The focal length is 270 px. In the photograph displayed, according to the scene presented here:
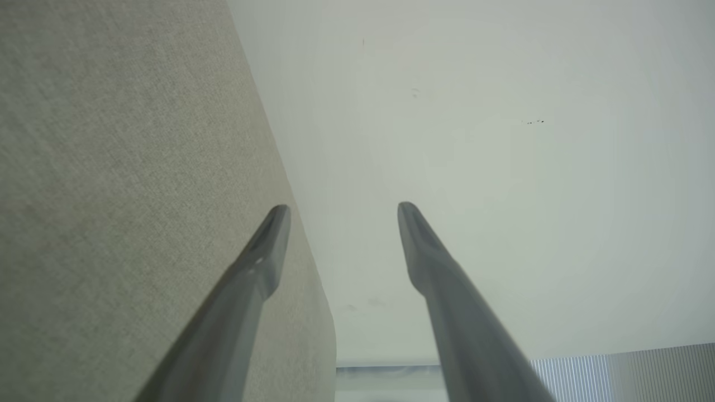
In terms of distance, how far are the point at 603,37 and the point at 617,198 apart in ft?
1.482

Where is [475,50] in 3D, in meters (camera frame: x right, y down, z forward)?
(0.225, -0.267, 0.507)

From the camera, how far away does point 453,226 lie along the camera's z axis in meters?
0.764

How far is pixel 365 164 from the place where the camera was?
2.106 feet

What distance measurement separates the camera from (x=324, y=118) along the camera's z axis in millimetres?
578

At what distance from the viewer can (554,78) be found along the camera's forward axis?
1.756ft

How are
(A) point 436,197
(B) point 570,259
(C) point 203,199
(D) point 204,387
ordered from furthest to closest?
(B) point 570,259
(A) point 436,197
(C) point 203,199
(D) point 204,387

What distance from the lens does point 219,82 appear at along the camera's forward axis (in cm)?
25.8

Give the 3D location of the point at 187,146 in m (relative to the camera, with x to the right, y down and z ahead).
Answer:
(-0.127, -0.035, 0.204)

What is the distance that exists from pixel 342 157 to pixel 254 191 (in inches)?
13.56

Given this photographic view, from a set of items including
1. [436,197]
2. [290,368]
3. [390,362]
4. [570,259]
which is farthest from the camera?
[390,362]

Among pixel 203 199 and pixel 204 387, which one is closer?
pixel 204 387

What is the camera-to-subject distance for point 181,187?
7.64 inches

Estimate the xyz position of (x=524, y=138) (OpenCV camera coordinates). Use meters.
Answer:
(0.382, -0.123, 0.611)

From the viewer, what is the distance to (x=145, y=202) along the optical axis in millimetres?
163

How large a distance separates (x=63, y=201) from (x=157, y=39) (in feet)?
0.419

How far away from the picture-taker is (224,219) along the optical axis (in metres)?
0.240

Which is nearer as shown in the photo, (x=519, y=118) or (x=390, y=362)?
(x=519, y=118)

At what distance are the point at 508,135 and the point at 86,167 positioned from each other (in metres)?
0.684

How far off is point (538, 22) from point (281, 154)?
56.5cm

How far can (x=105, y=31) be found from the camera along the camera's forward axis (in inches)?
5.72

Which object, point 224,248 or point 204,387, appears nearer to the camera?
point 204,387

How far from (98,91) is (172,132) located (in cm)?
5.2
